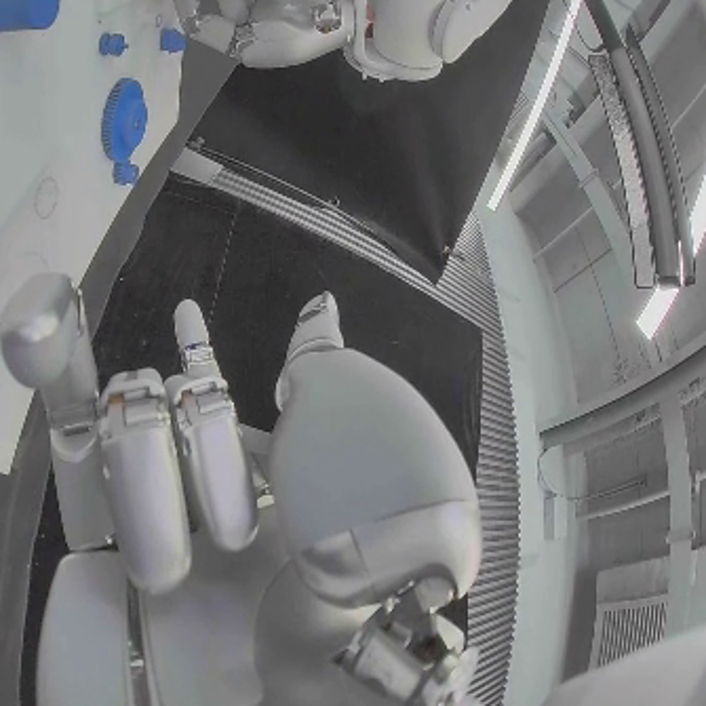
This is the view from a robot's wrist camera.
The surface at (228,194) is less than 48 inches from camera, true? Yes
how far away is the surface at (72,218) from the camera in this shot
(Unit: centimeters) Approximately 13.7 centimeters
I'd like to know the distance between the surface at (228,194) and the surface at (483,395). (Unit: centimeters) Approximately 121.5 centimeters
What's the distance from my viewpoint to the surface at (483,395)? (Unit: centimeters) Approximately 123.6 centimeters
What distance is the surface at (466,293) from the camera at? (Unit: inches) Approximately 55.9 inches
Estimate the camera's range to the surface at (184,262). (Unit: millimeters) Approximately 704 millimeters
